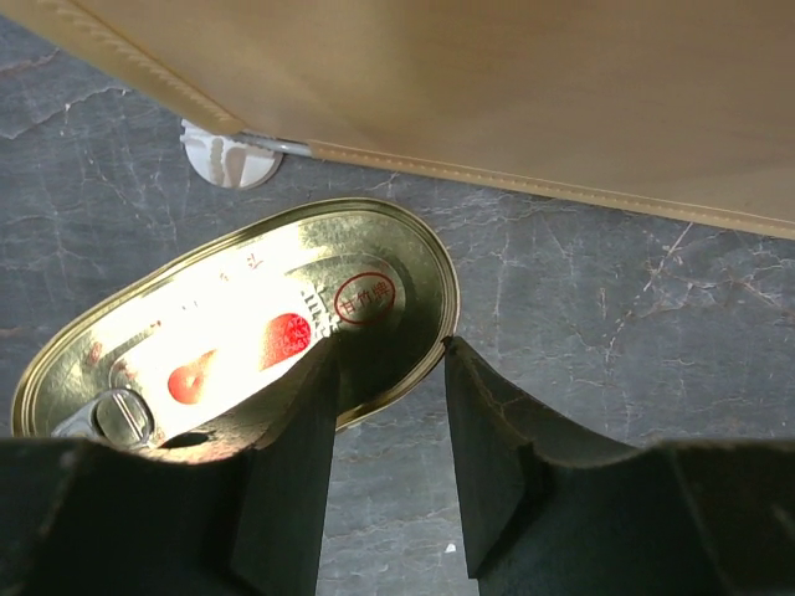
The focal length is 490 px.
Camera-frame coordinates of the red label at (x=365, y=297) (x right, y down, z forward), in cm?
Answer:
(-1.0, -0.1, 15.1)
